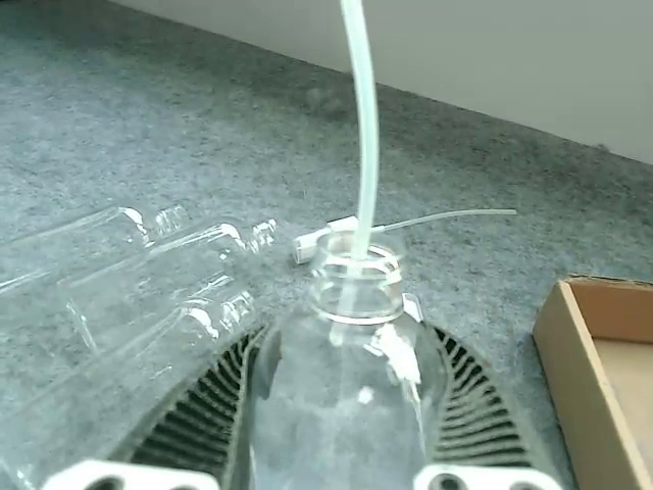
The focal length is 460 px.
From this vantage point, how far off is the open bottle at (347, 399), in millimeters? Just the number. 92
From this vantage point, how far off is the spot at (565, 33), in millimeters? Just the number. 372
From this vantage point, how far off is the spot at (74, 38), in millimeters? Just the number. 502
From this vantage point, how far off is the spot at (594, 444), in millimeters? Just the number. 184
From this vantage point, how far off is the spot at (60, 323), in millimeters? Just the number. 236
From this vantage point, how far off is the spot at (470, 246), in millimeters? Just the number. 303
